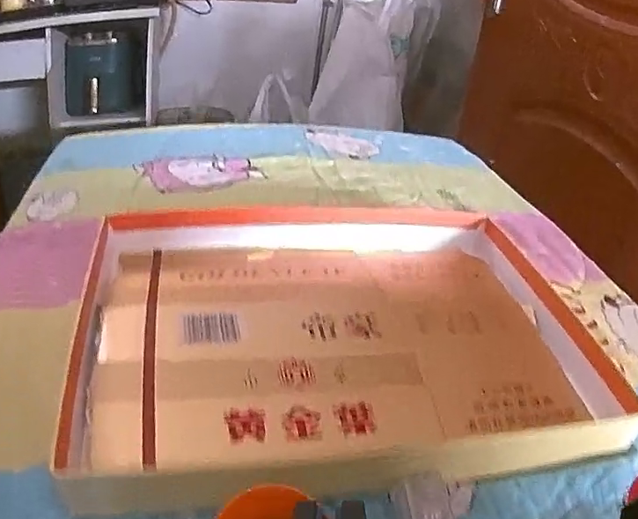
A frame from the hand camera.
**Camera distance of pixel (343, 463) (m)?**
Around 0.207 meters

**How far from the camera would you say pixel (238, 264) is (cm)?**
Around 37.7 centimeters

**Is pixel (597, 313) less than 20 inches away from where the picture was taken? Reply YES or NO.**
YES

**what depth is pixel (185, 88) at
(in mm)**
Around 2019 millimeters

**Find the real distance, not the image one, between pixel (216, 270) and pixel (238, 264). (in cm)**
Around 1.8 centimeters

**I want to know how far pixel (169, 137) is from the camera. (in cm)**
Around 63.6 centimeters

